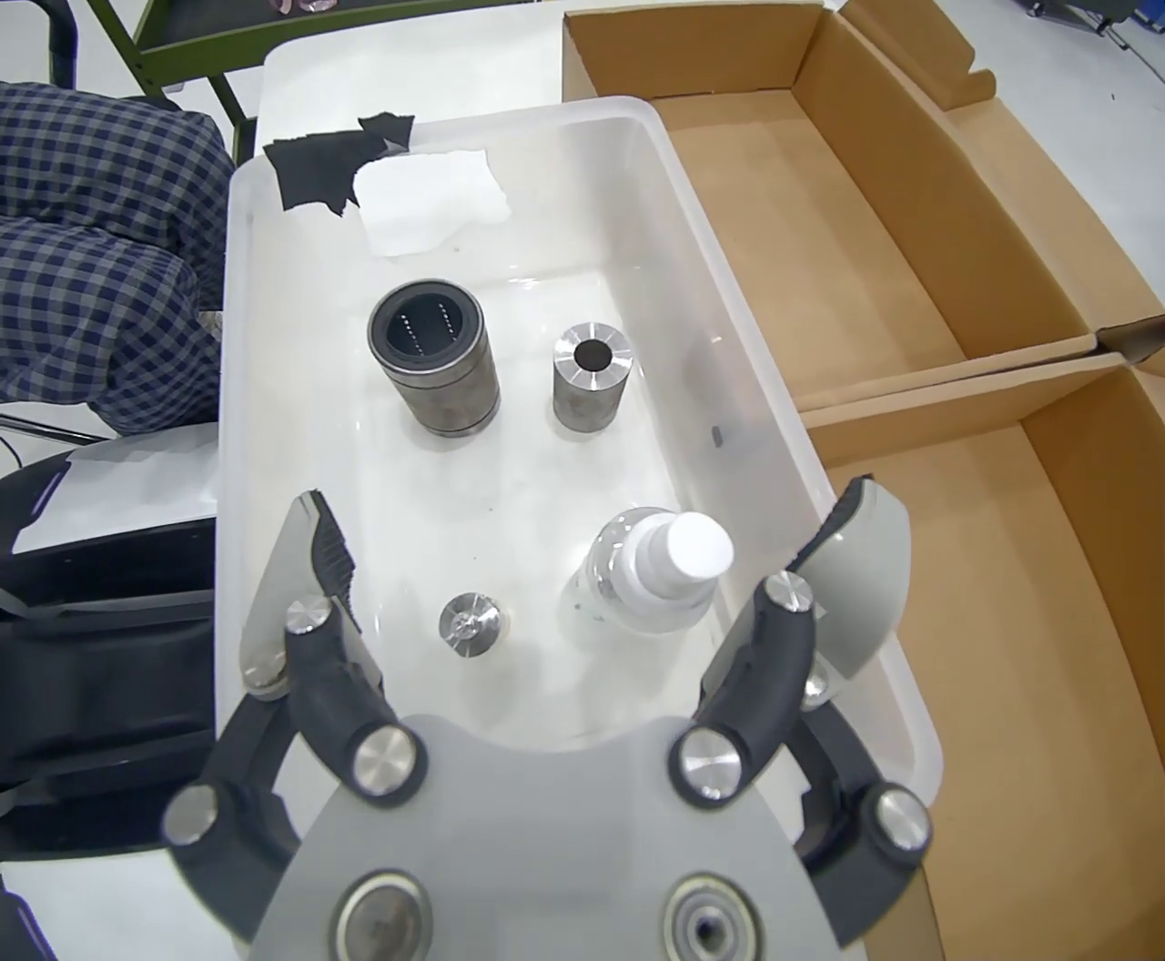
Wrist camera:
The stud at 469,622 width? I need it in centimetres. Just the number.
2.4
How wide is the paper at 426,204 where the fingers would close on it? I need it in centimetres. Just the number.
4.5
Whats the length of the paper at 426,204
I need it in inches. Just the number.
2.8
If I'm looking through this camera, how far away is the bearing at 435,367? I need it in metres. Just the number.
0.184
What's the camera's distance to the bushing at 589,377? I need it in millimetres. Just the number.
205
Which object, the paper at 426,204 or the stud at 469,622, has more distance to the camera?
paper
